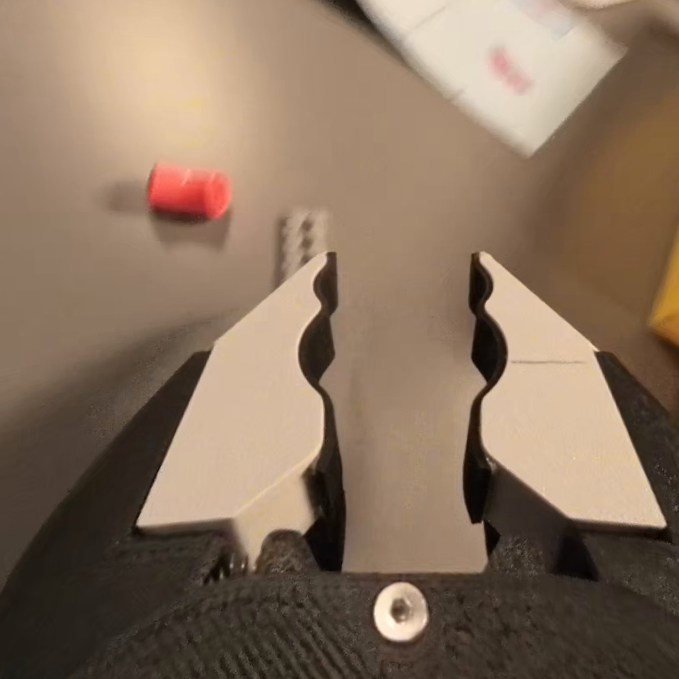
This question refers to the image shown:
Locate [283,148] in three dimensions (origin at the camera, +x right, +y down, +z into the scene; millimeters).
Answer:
(-24, -88, 206)

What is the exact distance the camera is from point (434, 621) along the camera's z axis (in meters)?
0.052

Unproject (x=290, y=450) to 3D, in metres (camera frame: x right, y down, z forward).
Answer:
(-0.007, 0.017, 0.077)

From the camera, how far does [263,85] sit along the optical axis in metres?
0.215

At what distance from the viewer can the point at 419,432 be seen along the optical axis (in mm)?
174

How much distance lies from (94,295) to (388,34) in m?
0.199

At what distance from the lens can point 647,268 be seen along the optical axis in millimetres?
210

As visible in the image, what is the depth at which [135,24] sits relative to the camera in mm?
216

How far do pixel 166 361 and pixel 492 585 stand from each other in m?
0.144

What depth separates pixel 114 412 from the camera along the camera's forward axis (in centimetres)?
16.6

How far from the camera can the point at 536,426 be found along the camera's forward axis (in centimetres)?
7.5

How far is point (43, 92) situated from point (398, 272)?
0.166 m

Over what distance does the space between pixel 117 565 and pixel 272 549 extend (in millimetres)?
20

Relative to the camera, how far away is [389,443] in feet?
0.564

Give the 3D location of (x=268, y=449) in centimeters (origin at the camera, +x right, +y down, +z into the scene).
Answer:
(-1.1, 1.7, 7.8)

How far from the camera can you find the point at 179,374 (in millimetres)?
95
